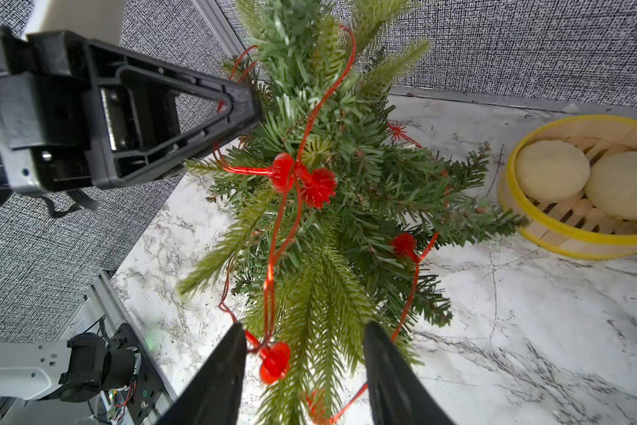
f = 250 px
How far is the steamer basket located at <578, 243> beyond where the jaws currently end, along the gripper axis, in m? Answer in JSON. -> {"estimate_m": 0.173}
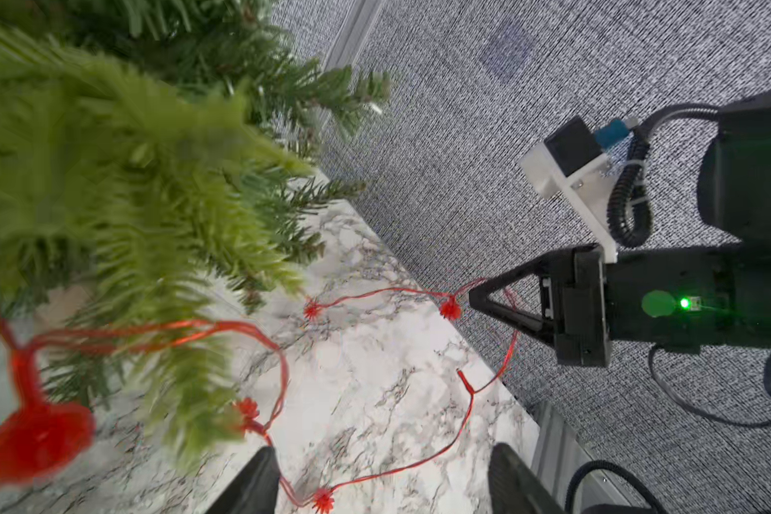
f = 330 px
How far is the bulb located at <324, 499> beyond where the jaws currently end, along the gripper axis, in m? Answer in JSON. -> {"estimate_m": 0.117}
